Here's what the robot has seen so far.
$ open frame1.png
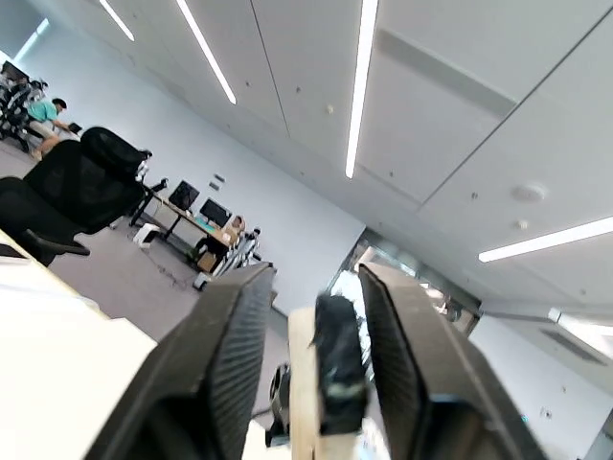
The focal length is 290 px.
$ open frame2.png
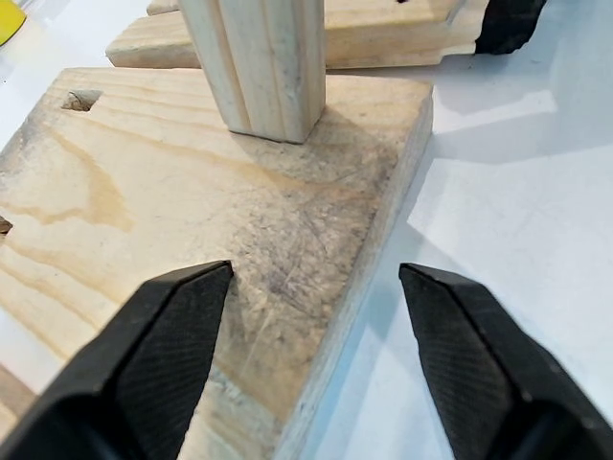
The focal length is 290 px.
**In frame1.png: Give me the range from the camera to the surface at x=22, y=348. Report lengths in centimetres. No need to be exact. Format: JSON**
{"result_cm": 42}

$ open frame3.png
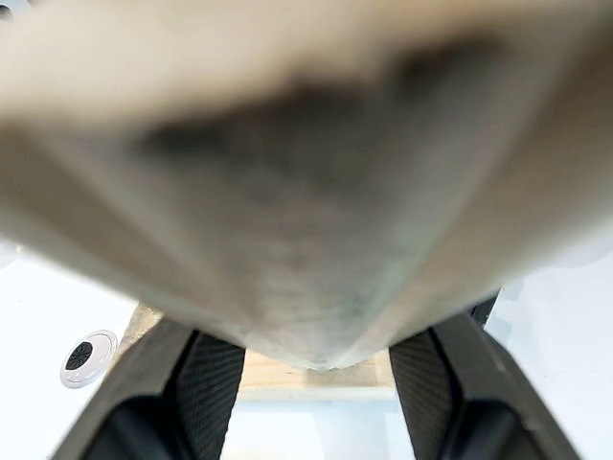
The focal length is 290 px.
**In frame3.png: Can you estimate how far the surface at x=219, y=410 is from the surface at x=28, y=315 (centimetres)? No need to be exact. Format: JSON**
{"result_cm": 39}

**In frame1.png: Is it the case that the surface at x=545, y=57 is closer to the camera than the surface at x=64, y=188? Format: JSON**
{"result": false}

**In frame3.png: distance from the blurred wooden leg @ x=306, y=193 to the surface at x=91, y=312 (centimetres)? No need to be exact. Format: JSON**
{"result_cm": 36}

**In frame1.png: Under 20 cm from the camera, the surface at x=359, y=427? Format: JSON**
{"result": true}

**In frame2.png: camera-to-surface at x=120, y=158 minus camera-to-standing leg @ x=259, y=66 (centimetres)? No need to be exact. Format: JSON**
{"result_cm": 5}

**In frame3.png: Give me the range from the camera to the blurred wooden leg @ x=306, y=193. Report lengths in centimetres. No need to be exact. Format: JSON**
{"result_cm": 4}

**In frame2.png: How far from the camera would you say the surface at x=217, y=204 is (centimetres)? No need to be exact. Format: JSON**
{"result_cm": 11}

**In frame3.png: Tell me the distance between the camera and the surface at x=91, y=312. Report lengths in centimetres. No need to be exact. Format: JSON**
{"result_cm": 31}

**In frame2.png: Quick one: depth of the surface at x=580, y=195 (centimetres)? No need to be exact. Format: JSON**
{"result_cm": 11}

